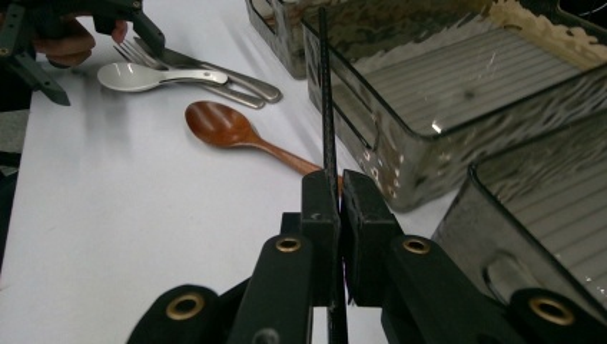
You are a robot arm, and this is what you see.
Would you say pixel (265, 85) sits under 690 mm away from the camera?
Yes
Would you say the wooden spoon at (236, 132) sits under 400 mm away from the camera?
Yes
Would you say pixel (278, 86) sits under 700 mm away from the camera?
Yes
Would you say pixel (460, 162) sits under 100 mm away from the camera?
No
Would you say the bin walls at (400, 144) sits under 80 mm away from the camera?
No
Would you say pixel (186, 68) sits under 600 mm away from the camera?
Yes
